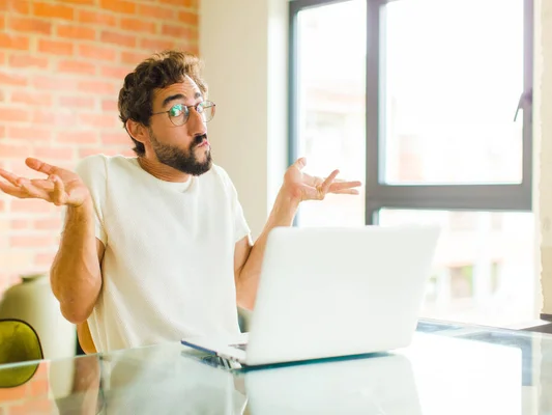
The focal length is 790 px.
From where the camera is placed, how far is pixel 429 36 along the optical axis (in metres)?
3.34

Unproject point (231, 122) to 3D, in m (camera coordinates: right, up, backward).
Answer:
(-0.22, 0.42, -3.92)

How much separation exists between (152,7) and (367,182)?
1.39 m

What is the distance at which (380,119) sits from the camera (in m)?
3.49

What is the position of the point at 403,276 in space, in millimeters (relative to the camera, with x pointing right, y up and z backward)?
(229, -124, -1415)

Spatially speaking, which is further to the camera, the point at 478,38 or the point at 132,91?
the point at 478,38

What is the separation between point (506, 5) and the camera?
3.03 m

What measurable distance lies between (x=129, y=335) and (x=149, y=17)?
2.31 metres

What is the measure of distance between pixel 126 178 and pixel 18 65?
5.27 ft

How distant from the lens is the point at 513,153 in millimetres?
3032

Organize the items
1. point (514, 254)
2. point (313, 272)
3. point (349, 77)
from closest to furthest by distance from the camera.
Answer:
point (313, 272) → point (514, 254) → point (349, 77)

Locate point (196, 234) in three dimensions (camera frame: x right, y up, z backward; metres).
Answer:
(-0.21, -0.07, -2.11)

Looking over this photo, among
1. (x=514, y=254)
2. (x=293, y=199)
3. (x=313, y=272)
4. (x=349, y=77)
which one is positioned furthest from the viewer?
(x=349, y=77)

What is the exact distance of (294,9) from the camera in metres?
3.81

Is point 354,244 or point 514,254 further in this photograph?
point 514,254

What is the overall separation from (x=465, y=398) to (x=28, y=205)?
8.89 ft

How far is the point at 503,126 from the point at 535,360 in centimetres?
183

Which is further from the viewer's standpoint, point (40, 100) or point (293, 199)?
point (40, 100)

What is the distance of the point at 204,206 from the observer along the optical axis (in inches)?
85.7

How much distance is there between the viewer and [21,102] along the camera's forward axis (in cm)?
341

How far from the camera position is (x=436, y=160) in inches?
131

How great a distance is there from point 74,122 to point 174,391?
106 inches

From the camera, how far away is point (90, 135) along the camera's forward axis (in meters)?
3.66
